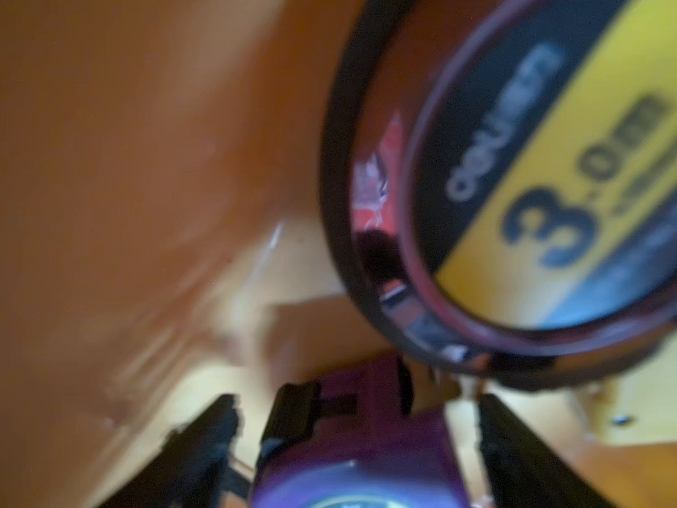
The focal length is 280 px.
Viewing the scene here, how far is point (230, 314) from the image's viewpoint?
0.326 feet

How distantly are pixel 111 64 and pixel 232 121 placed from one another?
0.098ft

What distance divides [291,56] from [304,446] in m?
0.097

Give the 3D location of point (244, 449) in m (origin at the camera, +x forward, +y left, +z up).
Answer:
(0.136, 0.043, -0.085)

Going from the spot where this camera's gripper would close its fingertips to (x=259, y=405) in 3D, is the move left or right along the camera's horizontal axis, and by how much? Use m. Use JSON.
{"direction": "left", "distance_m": 0.036}

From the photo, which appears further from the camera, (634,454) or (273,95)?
(634,454)

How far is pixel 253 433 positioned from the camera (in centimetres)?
12.9

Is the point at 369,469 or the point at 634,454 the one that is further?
the point at 634,454

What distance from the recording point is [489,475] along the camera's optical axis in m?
0.086

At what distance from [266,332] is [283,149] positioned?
0.193 ft

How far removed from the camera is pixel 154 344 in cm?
11.2

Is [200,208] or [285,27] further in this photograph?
[200,208]

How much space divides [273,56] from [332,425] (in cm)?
9.4

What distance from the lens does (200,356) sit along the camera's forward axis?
0.364 ft

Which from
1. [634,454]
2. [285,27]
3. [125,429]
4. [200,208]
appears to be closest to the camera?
[285,27]

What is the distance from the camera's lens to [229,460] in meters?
0.095

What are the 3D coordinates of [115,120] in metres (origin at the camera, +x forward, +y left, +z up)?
(0.074, 0.057, 0.032)

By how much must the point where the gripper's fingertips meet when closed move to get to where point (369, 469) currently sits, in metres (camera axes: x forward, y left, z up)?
(-0.019, -0.004, -0.006)

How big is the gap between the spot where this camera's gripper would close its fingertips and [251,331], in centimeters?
4.2

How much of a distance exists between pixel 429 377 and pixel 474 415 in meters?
0.028

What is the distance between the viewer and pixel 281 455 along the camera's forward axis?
87mm

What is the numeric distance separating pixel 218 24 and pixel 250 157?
0.026 m

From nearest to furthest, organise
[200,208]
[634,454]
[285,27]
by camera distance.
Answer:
[285,27] → [200,208] → [634,454]

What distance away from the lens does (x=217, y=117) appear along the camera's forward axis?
7.0 cm

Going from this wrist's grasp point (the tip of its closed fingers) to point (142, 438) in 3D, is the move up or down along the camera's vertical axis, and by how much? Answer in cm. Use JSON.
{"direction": "down", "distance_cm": 3.6}

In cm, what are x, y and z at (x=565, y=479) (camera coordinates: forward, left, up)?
(6.3, -5.2, -4.8)

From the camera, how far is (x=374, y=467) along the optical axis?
7.7 cm
